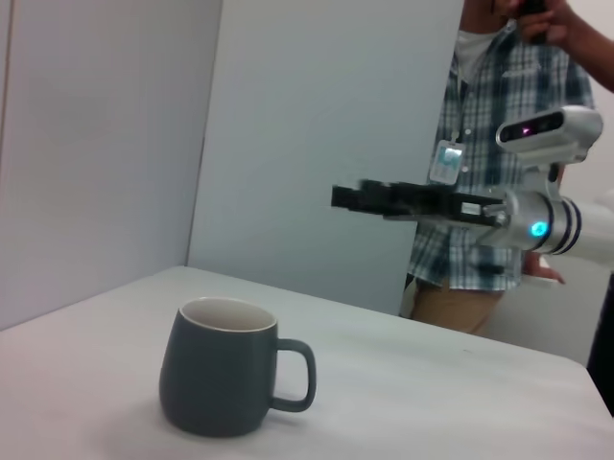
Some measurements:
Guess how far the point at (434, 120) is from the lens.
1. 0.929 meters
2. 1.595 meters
1.
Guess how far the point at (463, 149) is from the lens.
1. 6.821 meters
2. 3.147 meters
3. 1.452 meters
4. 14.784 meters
3.
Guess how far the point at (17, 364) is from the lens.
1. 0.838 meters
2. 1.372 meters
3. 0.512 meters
3.
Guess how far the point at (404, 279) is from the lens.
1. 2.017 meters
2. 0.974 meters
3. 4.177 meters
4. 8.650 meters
2.
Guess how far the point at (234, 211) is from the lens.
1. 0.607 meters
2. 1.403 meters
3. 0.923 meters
3.
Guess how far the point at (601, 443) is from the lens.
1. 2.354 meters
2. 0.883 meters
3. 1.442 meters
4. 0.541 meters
4.
